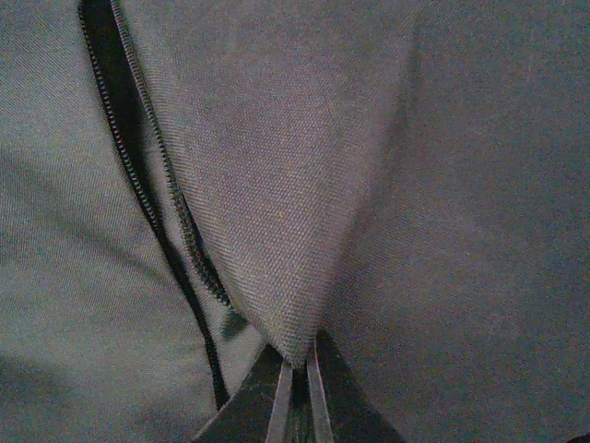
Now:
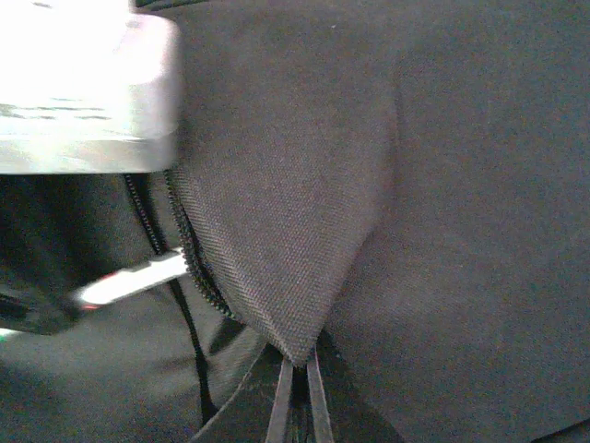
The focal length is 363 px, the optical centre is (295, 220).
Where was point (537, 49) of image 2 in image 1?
out of view
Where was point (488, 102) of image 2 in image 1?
[525, 49]
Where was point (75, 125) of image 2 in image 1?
moved
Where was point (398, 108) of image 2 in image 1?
[414, 59]
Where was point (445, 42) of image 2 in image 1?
out of view
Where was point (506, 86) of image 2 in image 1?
[550, 27]
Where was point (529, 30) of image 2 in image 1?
out of view
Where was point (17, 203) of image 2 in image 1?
moved
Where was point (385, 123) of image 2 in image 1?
[397, 77]
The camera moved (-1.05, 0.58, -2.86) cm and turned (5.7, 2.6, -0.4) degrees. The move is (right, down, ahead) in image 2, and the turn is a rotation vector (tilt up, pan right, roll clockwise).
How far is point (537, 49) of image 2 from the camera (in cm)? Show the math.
In image 1: out of view, so can't triangulate
Depth by eye ≈ 24.2 cm
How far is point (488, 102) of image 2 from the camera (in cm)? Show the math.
In image 1: (525, 49)
Lens distortion: small
Corrected for the turn = (525, 49) rotated by (-5.7, -2.6, 0.4) degrees = (495, 97)
Shift in x = 495 − 488 = 7 px, too small to triangulate
Depth by eye ≈ 22.9 cm
